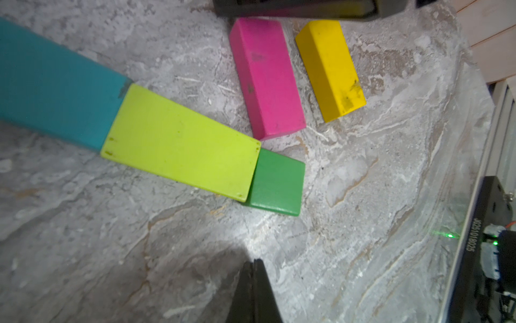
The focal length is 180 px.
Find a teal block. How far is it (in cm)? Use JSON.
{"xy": [61, 94], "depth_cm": 6.1}
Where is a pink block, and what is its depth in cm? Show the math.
Pixel: (257, 38)
Edges: (240, 82), (292, 69)
Size in the image = sqrt((292 - 240)^2 + (82 - 69)^2) = 54 px
True size ≈ 3.1 cm
Distance from the camera = focal length * true size / size in the image = 180 * 3.1 / 54 = 10.3 cm
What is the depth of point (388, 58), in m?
0.172
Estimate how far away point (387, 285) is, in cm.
14.3
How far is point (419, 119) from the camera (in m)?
0.186
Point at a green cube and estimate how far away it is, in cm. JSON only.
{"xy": [276, 185], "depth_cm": 9.2}
